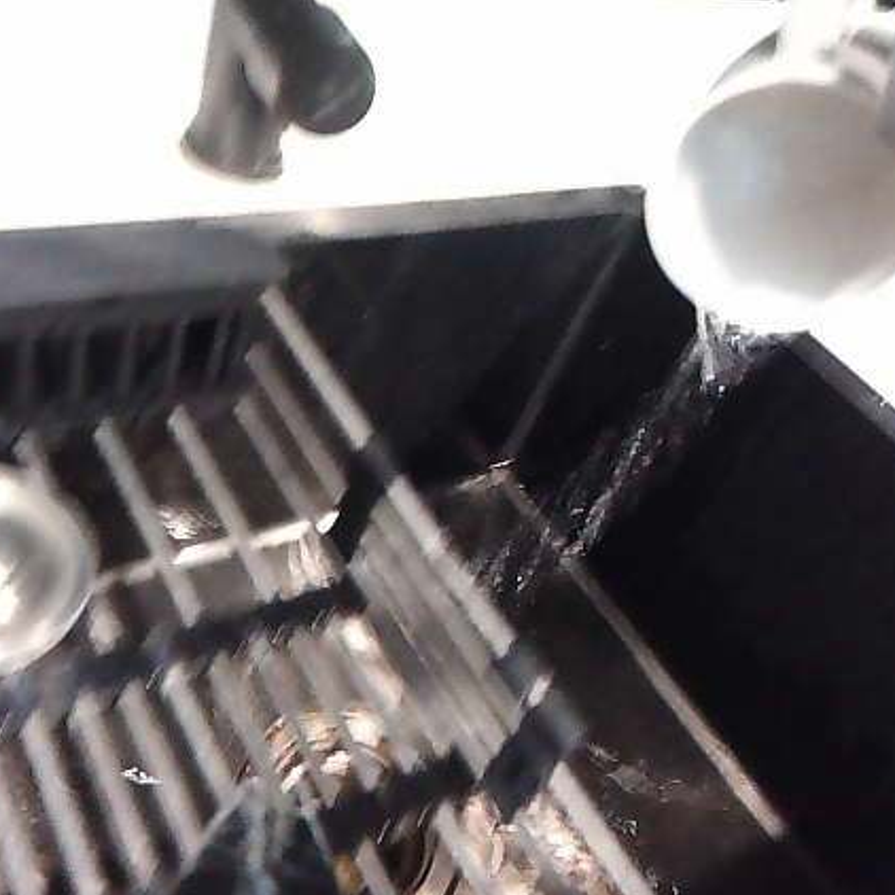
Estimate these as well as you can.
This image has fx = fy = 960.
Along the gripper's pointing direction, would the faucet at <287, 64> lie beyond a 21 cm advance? Yes.
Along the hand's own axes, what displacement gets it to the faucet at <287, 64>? Left: 2.3 cm, then up: 2.9 cm, then forward: 30.7 cm.
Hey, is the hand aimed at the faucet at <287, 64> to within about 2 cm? No.
